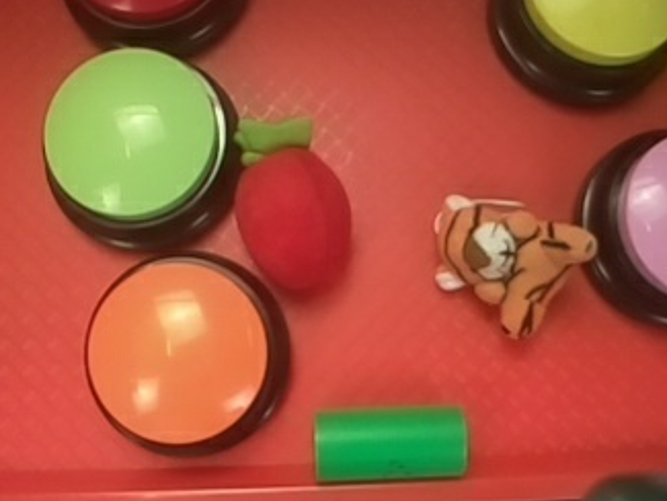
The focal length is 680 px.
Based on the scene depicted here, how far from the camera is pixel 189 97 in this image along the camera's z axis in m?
0.28

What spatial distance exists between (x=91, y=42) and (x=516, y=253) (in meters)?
0.21

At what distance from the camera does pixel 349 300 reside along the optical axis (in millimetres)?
298

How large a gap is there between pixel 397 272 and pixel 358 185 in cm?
4.2

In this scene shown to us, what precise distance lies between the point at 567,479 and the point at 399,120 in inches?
6.85

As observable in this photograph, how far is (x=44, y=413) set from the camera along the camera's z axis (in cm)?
28.5

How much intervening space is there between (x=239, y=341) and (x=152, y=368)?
35mm

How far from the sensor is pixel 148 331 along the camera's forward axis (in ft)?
0.87

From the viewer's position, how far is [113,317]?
26.6 cm

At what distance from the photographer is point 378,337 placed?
0.970 ft

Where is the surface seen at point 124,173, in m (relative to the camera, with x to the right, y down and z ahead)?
(-0.084, -0.031, 0.276)

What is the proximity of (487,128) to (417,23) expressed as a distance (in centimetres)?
5.9

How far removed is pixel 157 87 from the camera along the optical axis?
280 millimetres

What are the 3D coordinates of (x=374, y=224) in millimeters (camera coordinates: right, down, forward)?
(18, -12, 305)

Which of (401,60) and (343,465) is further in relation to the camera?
(401,60)

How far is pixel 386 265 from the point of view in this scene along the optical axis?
0.30m

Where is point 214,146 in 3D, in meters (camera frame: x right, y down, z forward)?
(-0.048, -0.042, 0.282)

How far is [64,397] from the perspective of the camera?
28.7 centimetres

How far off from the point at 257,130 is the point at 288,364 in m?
0.10
